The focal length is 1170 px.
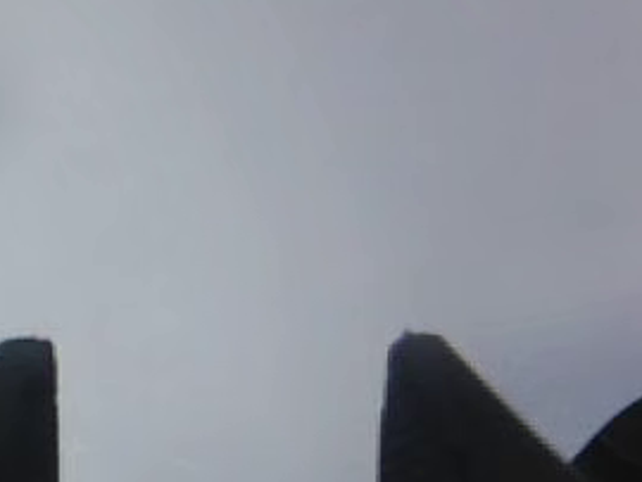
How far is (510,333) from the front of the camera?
318mm

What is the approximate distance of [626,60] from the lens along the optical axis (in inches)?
11.99

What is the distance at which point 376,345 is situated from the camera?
31.9cm

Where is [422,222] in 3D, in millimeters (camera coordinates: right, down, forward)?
(26, -5, 312)

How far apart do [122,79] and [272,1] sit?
0.045 metres

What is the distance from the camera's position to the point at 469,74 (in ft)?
1.001

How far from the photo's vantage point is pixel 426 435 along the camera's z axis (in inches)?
4.08

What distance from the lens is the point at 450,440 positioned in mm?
99

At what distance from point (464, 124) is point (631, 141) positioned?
0.136 ft

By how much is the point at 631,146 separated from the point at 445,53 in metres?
0.052

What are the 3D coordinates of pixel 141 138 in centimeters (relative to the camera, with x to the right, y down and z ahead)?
(-4.8, -2.7, 30.8)

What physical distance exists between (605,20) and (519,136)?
36 millimetres

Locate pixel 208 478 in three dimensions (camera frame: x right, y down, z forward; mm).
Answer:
(-31, 64, 326)

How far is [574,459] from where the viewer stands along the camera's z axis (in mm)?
324

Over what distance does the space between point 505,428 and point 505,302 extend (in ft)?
0.712

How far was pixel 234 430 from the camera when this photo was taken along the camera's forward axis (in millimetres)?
323

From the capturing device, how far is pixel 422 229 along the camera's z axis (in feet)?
1.026

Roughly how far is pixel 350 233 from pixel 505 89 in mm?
55
